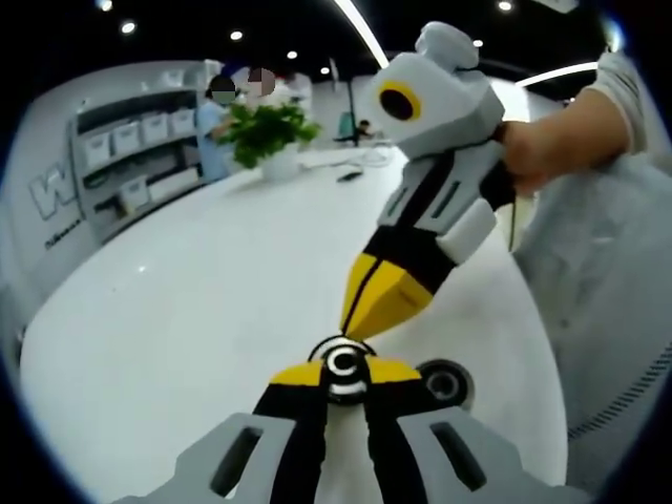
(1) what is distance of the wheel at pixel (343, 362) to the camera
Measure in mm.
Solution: 125 mm.
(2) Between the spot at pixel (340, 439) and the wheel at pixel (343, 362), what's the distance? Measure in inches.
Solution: 1.9 in.
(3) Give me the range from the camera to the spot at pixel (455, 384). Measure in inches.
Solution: 3.9 in.
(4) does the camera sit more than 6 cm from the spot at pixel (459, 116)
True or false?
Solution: True.
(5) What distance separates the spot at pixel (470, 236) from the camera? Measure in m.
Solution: 0.090 m.
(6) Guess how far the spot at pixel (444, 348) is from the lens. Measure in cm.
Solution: 14.2 cm.
